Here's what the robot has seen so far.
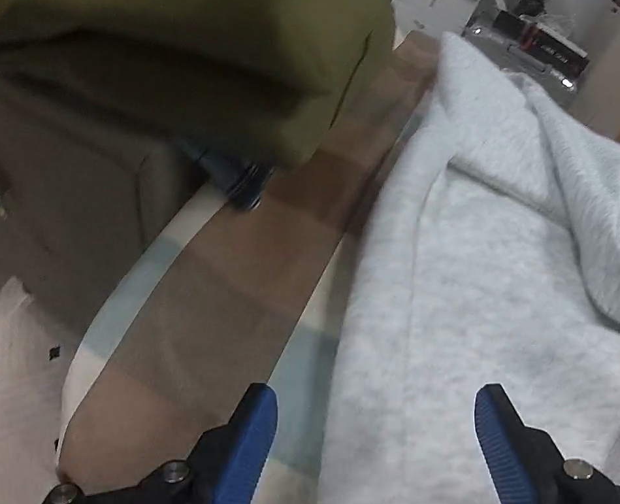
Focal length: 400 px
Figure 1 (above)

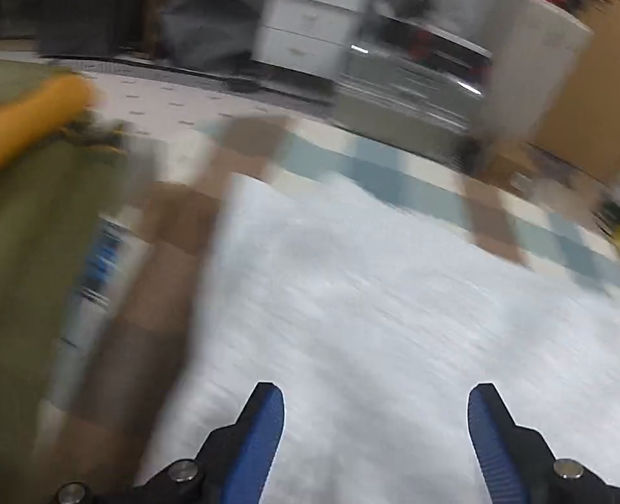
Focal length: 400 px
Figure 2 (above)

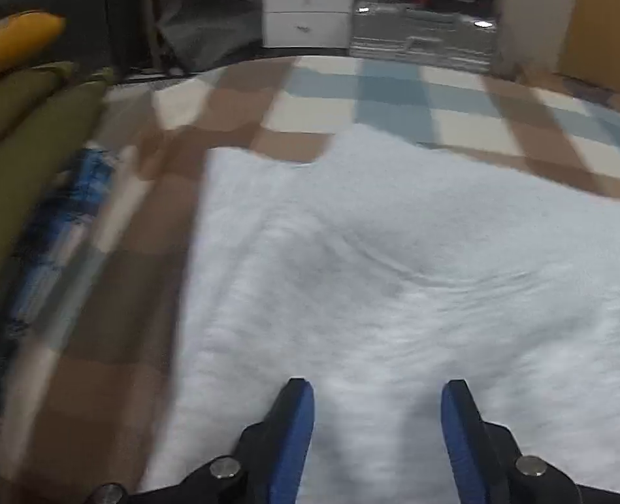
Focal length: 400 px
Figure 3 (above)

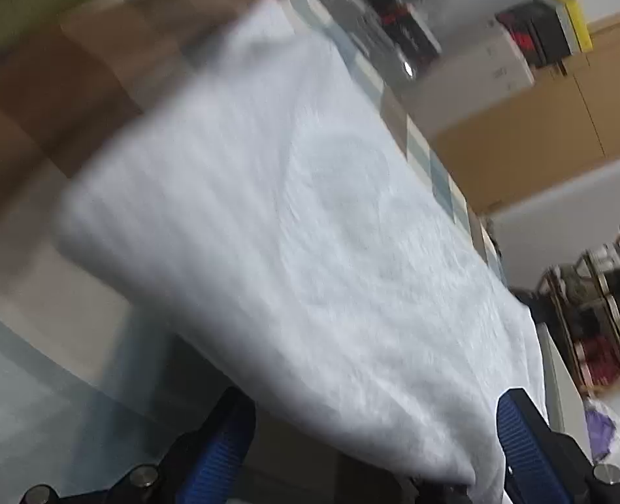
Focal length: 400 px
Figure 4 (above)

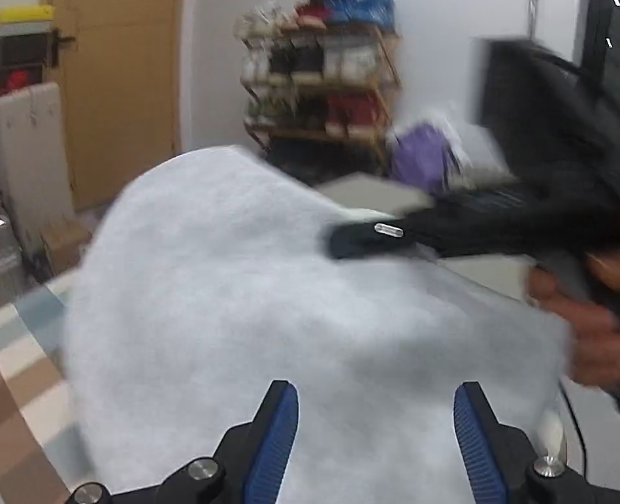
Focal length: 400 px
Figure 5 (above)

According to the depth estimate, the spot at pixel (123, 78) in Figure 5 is 187 centimeters from the camera.
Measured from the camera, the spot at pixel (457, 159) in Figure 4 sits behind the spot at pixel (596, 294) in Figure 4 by 79 centimeters.
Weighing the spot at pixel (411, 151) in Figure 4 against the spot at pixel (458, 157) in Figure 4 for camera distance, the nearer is the spot at pixel (411, 151) in Figure 4.
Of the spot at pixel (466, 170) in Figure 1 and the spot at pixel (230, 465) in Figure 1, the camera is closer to the spot at pixel (230, 465) in Figure 1.
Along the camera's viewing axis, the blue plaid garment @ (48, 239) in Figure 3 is 13 centimeters out.
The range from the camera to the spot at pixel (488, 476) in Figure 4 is 14 centimeters.
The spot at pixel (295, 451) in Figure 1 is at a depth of 14 centimeters.
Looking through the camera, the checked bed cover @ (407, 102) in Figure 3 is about 30 centimeters away.
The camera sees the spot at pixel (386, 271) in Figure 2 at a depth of 23 centimeters.
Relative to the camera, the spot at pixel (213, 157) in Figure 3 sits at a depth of 17 centimeters.
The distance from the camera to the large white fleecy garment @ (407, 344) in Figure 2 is 20 centimeters.
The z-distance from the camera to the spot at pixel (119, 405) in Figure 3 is 13 centimeters.
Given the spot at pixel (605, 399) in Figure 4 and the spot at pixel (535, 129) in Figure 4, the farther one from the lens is the spot at pixel (535, 129) in Figure 4.
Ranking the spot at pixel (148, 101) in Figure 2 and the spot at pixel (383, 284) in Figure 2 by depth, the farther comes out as the spot at pixel (148, 101) in Figure 2.
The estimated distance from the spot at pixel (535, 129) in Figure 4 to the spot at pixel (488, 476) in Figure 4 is 229 centimeters.
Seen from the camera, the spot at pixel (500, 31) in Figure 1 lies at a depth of 120 centimeters.
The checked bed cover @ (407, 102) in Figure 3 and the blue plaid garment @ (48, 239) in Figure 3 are 27 centimeters apart.
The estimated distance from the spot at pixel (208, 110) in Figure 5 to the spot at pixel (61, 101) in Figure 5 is 86 centimeters.
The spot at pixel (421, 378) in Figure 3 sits 11 centimeters from the camera.
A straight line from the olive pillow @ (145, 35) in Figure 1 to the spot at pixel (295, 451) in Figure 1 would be 17 centimeters long.
